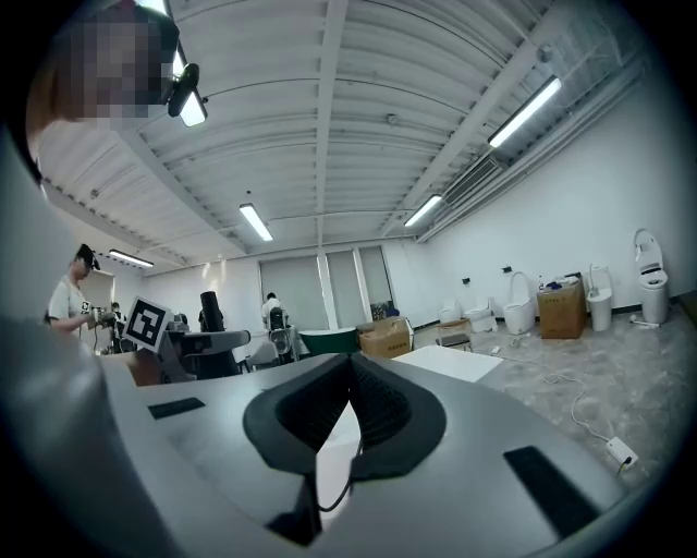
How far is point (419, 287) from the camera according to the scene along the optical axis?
4446 mm

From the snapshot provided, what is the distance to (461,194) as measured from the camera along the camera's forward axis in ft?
8.627

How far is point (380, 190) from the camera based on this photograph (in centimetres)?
268.5

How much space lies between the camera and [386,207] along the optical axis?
10.830 feet

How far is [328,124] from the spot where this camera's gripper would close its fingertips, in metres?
1.865

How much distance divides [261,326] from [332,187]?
3.400 metres

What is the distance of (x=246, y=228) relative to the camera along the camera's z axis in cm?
293.0

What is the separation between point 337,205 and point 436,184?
1.901m

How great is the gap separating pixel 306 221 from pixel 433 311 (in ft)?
13.169

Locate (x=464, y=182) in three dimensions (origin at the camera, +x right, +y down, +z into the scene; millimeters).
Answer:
(2007, -1658, 2409)

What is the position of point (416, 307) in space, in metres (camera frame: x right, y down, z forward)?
(1.747, 0.885, 4.294)

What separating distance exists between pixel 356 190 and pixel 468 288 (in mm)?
3436

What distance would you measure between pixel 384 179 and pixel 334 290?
2798mm

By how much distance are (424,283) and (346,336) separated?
8.694 ft

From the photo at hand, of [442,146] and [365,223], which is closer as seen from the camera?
[442,146]

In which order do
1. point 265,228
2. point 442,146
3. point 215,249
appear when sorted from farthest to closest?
point 215,249, point 265,228, point 442,146

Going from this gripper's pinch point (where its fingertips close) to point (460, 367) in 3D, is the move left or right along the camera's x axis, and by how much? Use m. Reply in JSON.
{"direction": "right", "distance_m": 0.688}

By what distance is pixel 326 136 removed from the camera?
4.504 feet

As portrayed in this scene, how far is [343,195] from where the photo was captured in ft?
8.802

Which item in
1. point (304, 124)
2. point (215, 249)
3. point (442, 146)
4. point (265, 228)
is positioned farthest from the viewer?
point (215, 249)

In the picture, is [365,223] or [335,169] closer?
[335,169]

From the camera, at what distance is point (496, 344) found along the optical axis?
1951 millimetres

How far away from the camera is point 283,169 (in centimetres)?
183.0

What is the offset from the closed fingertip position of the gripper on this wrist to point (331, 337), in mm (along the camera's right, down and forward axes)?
(-401, 1183, 3070)

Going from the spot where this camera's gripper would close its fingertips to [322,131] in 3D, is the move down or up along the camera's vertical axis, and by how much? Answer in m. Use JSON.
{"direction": "up", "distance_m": 1.471}

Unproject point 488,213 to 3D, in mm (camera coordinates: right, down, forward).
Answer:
(2843, -1299, 2773)
